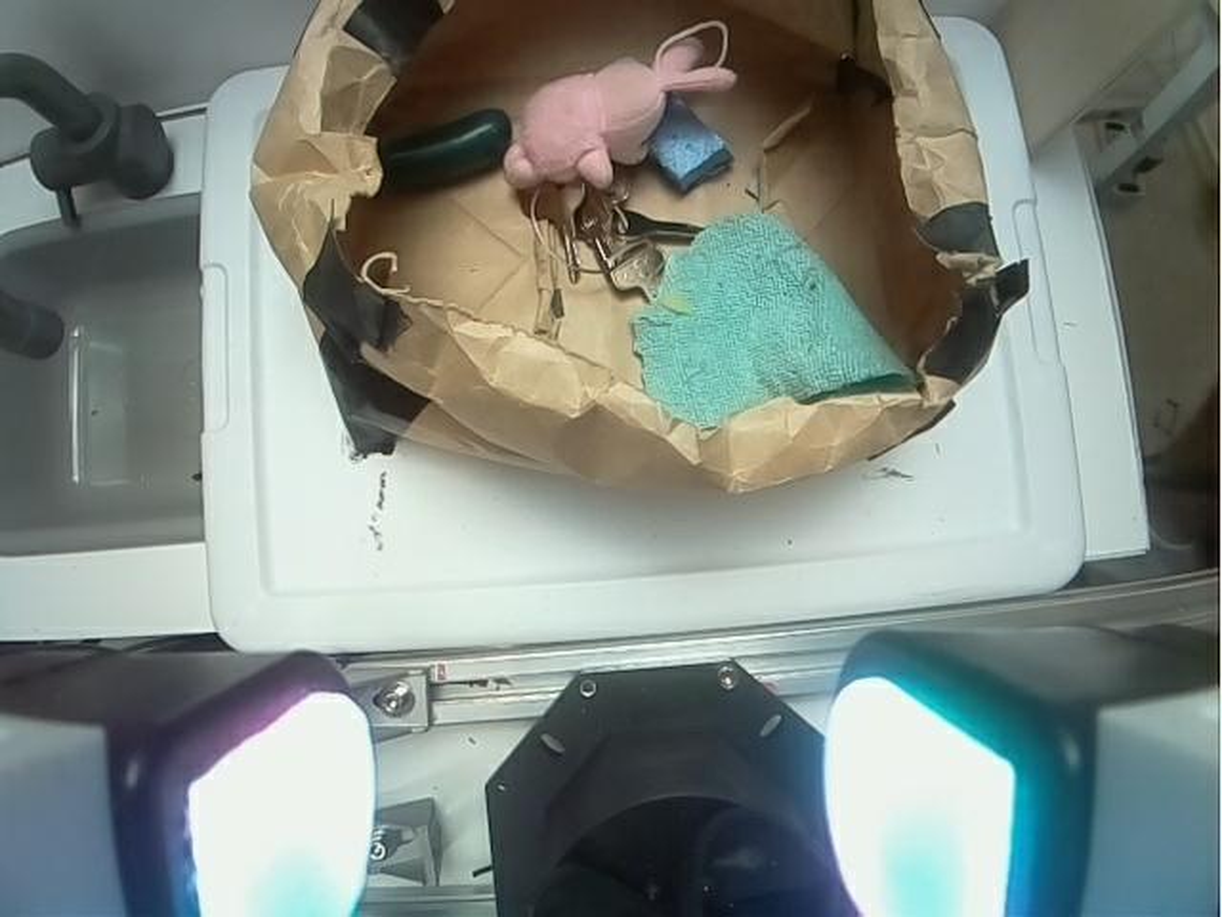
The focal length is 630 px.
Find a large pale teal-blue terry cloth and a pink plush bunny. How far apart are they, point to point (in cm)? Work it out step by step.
Large pale teal-blue terry cloth: at (764, 316), depth ≈ 28.3 cm
Pink plush bunny: at (602, 117), depth ≈ 25.9 cm
Gap in the image plane ≈ 10.8 cm
Depth gap = 28.3 - 25.9 = 2.4 cm
Total distance = √(gap in the image plane² + depth gap²) = √(10.8² + 2.4²) = 11.1 cm
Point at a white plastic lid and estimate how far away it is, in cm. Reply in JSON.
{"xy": [575, 553], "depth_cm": 28.9}
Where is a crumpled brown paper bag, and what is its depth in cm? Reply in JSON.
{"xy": [554, 390], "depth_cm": 19.2}
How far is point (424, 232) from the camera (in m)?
0.304
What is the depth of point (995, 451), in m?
0.289
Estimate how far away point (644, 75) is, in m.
0.256
